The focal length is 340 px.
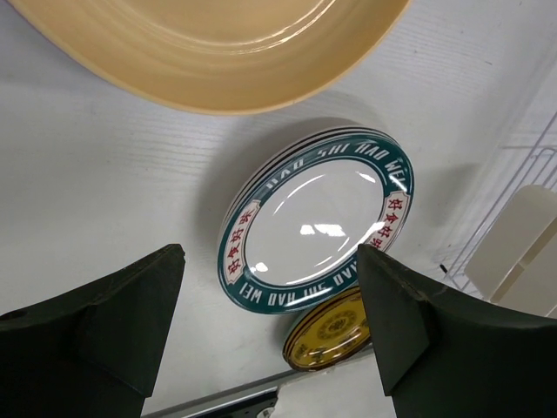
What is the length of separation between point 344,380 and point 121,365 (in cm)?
57.8

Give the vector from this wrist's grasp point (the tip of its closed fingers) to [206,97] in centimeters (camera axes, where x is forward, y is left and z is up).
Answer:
(1.8, 3.1, 7.4)

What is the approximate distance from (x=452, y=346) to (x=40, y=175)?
0.20 m

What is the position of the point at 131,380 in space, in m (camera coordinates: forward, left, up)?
(0.099, 0.044, -0.049)

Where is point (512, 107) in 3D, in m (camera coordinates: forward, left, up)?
(0.335, -0.230, 0.106)

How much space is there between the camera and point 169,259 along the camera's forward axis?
133 millimetres

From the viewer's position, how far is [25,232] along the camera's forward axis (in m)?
0.19

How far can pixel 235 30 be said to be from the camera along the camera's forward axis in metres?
0.17

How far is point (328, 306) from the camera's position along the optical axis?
1.175 ft

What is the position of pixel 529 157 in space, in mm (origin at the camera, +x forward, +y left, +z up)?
(408, -301, 69)

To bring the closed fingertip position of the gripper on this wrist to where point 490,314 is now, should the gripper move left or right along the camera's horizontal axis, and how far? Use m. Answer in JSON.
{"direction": "right", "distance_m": 0.050}

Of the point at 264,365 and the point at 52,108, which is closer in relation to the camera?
the point at 52,108

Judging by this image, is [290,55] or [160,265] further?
[290,55]

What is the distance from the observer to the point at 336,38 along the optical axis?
7.39 inches

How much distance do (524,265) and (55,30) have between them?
374 millimetres

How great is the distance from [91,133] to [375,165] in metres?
0.19

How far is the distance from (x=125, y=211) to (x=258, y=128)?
99 millimetres

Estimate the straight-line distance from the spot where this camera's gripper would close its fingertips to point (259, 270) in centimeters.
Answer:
14.0

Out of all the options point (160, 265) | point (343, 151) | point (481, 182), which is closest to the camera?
point (160, 265)

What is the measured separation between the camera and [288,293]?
31.6 cm

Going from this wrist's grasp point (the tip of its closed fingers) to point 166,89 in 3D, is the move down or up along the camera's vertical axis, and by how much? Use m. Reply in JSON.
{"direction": "up", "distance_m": 0.074}

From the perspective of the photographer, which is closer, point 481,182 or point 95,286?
point 95,286

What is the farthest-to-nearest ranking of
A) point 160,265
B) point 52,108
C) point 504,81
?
point 504,81, point 52,108, point 160,265

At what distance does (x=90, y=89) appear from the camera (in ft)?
0.55

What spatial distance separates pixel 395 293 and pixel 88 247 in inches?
7.78

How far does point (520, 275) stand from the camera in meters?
0.31

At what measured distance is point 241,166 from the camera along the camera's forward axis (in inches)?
9.23
